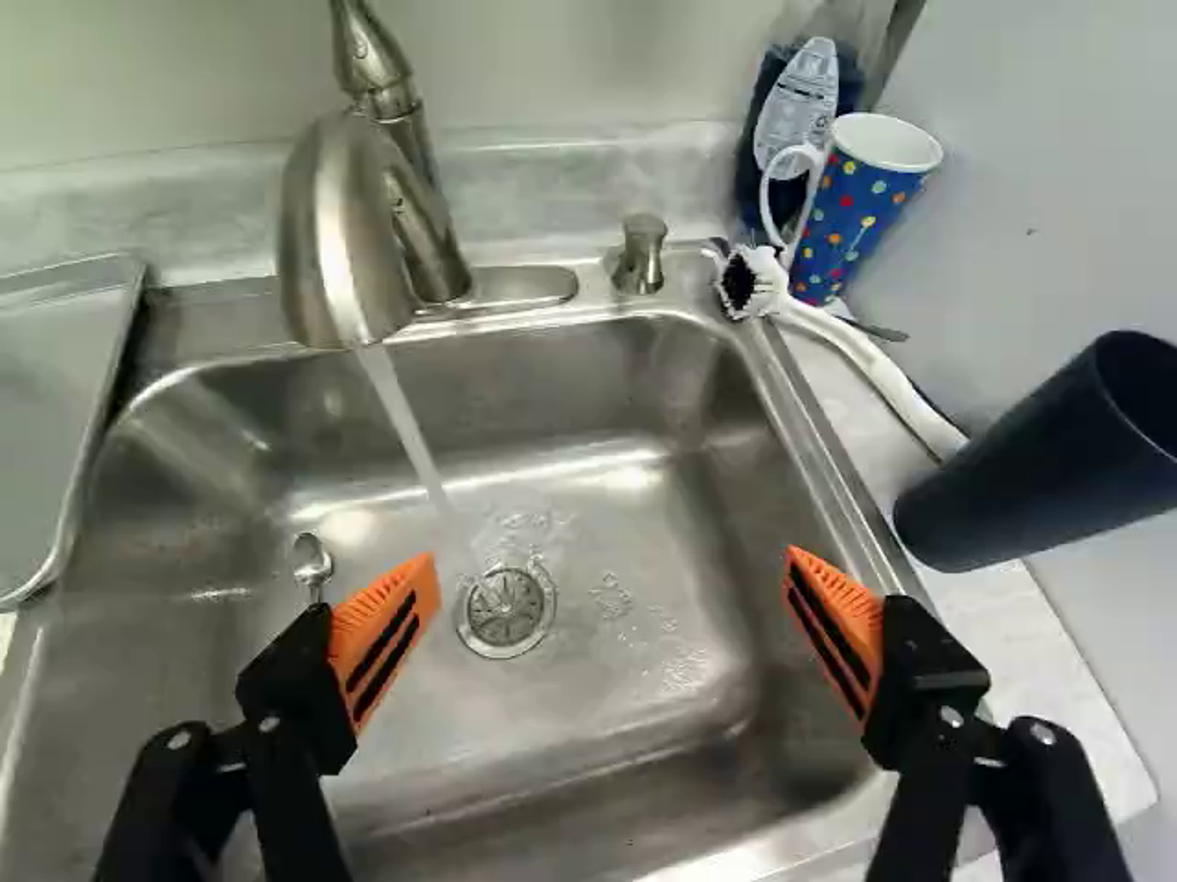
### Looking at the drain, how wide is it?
approx. 4.2 in

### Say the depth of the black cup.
approx. 8.2 in

